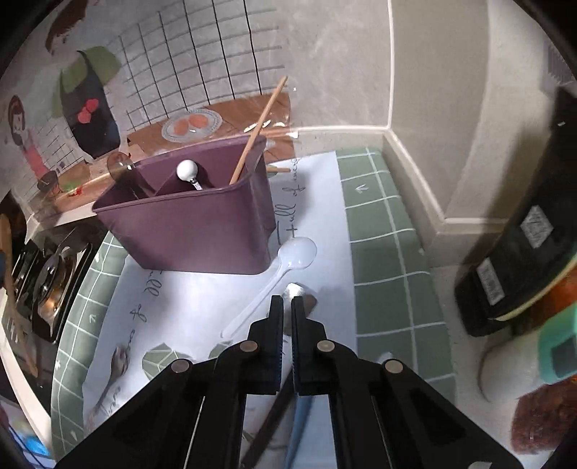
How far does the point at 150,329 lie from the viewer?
196mm

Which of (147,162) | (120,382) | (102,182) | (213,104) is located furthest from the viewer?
(102,182)

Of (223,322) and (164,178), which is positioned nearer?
(223,322)

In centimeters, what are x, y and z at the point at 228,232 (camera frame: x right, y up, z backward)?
(-4.7, 1.0, -17.4)

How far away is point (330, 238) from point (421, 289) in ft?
0.358

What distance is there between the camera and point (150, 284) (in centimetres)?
23.2

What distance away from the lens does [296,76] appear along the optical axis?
0.240 meters

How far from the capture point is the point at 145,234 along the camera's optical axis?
0.612 ft

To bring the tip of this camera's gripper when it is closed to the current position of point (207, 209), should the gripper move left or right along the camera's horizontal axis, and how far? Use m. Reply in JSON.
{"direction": "left", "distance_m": 0.060}

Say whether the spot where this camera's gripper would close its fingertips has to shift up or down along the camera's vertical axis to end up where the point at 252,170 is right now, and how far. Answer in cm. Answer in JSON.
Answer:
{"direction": "up", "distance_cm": 9.0}

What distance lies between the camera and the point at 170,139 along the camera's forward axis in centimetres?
32.0

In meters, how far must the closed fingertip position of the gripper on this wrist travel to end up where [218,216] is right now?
0.084

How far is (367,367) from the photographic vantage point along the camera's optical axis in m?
0.068

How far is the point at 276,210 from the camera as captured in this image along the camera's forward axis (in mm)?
278

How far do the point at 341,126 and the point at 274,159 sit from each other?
11.9 cm

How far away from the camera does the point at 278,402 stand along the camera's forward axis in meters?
0.145

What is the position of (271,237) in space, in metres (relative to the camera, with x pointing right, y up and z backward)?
(-0.019, 0.009, -0.251)

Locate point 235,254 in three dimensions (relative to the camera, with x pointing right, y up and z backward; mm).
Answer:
(-48, -8, -198)

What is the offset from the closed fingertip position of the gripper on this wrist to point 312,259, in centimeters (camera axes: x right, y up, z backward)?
(2.4, 2.2, -9.4)

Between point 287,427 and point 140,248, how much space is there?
228 millimetres

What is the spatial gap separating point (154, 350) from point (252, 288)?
0.127 metres

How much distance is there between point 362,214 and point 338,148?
0.137 metres

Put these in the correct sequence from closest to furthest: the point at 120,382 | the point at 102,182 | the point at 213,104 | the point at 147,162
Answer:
the point at 120,382
the point at 147,162
the point at 213,104
the point at 102,182

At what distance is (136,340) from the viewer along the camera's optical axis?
18.8 centimetres

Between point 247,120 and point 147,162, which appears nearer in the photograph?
point 147,162

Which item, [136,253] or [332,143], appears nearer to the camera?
[136,253]

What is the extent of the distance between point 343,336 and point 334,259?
78mm
